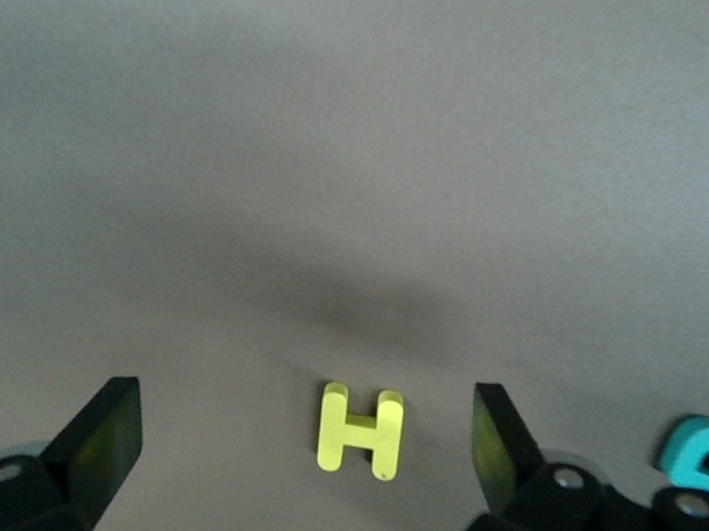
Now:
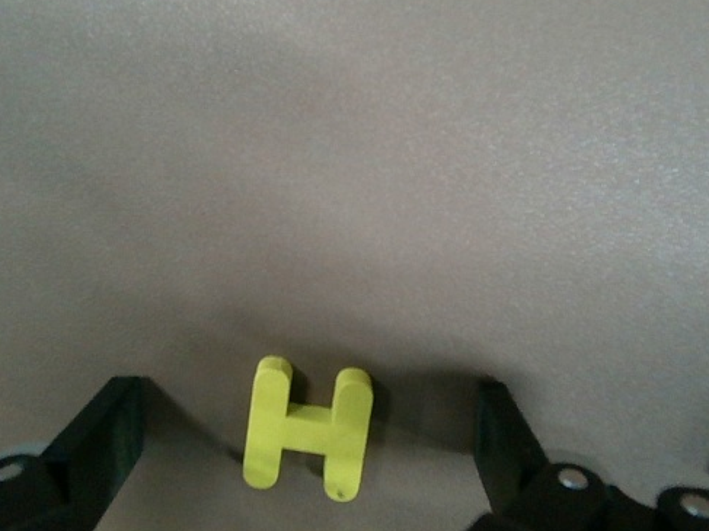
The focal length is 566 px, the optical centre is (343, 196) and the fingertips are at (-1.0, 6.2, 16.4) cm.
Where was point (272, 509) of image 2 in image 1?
[337, 484]
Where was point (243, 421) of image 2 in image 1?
[316, 423]
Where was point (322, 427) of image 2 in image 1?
[371, 431]
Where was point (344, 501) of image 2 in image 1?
[386, 480]
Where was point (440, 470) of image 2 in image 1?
[454, 459]
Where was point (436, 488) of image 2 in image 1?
[451, 471]
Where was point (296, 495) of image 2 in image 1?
[353, 474]
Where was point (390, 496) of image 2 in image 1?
[420, 477]
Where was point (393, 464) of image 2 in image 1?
[420, 455]
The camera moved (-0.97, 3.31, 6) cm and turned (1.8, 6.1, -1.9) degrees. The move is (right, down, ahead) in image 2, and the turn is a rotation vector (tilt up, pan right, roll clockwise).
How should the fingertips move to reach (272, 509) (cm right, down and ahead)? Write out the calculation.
Same point in image 1: (337, 484)
Lens distortion: small
With the camera's turn undone = (337, 484) rotated by (-1.8, -6.1, 1.9) degrees = (266, 508)
Shift in x = 266 - 272 = -6 px, too small to triangulate
Estimated depth ≈ 14.7 cm
Right of the camera = (x - centre x) * depth / focal length = (272 - 343) * 14.7 / 566 = -1.8 cm
Down from the camera = (y - centre y) * depth / focal length = (509 - 196) * 14.7 / 566 = 8.1 cm
Offset = (right, down, depth) - fingertips = (-1.8, 8.1, 14.7) - (-1.0, 6.2, 16.4) = (-0.8, 1.9, -1.7) cm
Between the fingers? no
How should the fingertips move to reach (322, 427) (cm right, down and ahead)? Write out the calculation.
Same point in image 1: (371, 431)
Lens distortion: small
With the camera's turn undone = (371, 431) rotated by (-1.8, -6.1, 1.9) degrees = (302, 452)
Shift in y = 452 - 427 = 25 px
Pixels from centre = 452 - 196 = 256 px
Depth = (focal length * move down - pixels from centre * move ahead) / shift = (566 * 3.31 - 256 * 6) / 25 = (1873.46 - 1536) / 25 = 337.46 / 25 = 13.5 cm
Right of the camera = (x - centre x) * depth / focal length = (322 - 343) * 13.5 / 566 = -0.5 cm
Down from the camera = (y - centre y) * depth / focal length = (427 - 196) * 13.5 / 566 = 5.5 cm
Offset = (right, down, depth) - fingertips = (-0.5, 5.5, 13.5) - (-1.0, 6.2, 16.4) = (0.5, -0.7, -2.9) cm
Between the fingers? maybe
